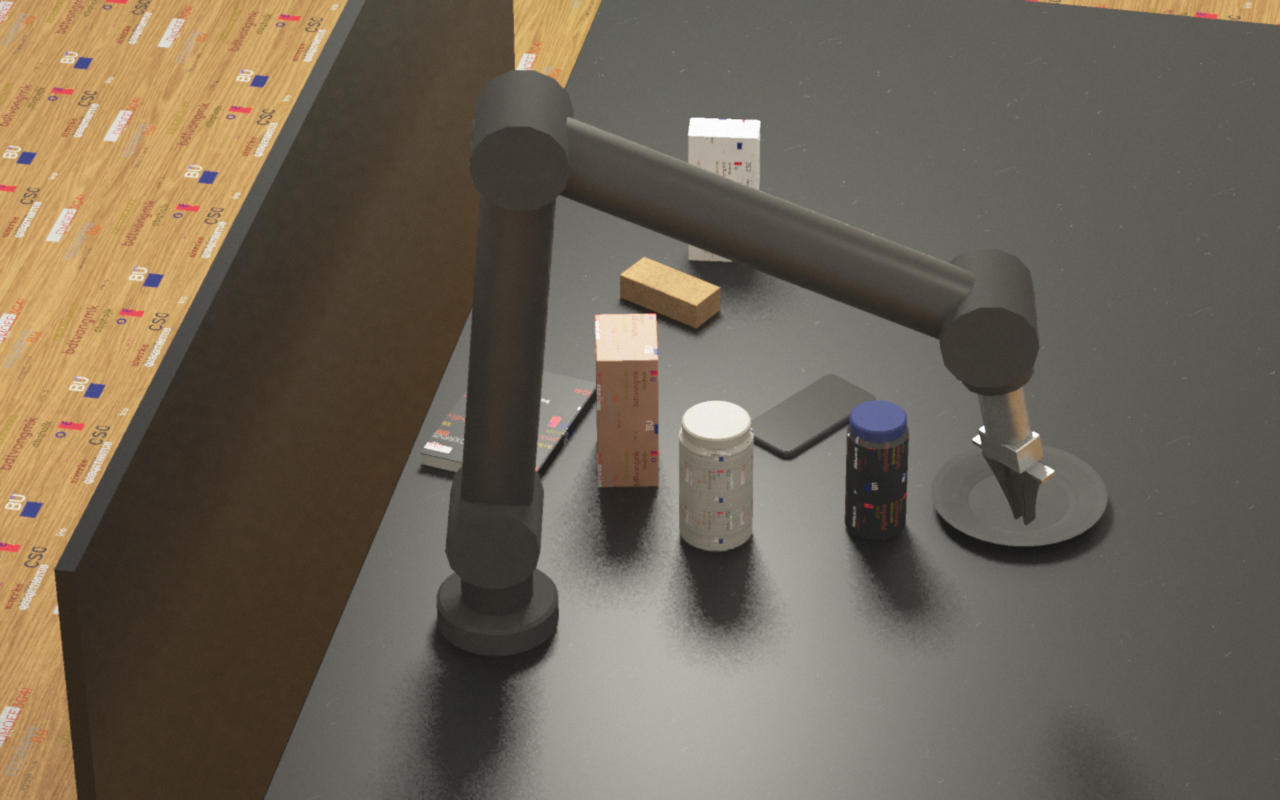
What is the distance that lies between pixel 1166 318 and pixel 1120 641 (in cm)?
60.8

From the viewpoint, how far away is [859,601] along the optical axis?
186.11 inches

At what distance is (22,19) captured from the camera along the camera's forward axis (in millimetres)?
7133

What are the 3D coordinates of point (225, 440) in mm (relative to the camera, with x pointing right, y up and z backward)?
(-437, -43, -4736)

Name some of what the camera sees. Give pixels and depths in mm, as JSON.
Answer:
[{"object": "jar", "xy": [716, 476], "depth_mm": 4736}]

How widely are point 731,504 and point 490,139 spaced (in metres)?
0.630

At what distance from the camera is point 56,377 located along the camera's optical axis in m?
6.316

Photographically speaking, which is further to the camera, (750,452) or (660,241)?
(660,241)

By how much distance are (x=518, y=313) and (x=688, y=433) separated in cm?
35.7

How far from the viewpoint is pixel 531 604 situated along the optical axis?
4.669 m

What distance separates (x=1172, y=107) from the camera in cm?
553.9

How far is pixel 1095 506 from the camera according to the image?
15.879ft

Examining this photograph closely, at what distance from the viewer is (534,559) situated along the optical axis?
4591mm

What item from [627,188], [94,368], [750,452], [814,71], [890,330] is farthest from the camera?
[94,368]

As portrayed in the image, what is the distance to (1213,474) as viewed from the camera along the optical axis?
490.9cm

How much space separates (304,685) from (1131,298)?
3.464 feet

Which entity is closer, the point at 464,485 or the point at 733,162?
the point at 464,485

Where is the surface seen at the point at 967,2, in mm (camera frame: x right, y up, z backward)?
(419, 509, -5753)
